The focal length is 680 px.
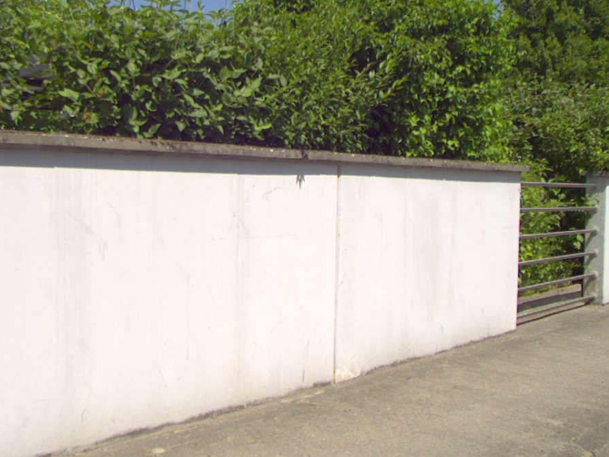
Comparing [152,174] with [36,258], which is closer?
[36,258]

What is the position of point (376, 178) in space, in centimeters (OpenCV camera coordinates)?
(52, -36, 515)

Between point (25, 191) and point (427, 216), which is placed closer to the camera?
point (25, 191)

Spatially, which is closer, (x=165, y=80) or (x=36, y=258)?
(x=36, y=258)

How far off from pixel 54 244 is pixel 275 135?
6.11 ft

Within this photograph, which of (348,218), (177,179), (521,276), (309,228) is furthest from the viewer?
(521,276)

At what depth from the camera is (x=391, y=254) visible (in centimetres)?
533

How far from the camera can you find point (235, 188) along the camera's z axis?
4122mm

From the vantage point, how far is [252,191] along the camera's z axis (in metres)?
4.23

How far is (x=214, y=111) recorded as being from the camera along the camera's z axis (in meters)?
4.26

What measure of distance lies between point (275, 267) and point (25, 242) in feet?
5.70

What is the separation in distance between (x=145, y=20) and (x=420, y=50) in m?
2.42

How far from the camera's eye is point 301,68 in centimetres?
451

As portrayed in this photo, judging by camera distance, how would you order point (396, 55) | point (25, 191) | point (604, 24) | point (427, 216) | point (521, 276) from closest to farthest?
point (25, 191)
point (396, 55)
point (427, 216)
point (521, 276)
point (604, 24)

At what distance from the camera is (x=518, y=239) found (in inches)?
269

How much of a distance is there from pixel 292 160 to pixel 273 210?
0.35 metres

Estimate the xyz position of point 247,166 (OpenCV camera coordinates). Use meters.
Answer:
(-0.36, -0.37, 4.18)

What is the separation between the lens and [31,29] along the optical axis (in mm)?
4035

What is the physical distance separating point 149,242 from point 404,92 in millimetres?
3258

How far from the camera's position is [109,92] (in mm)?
3750

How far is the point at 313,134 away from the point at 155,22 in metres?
1.56

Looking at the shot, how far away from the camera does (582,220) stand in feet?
32.8

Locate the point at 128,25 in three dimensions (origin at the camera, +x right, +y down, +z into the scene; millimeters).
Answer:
(-1061, -1178, 3948)
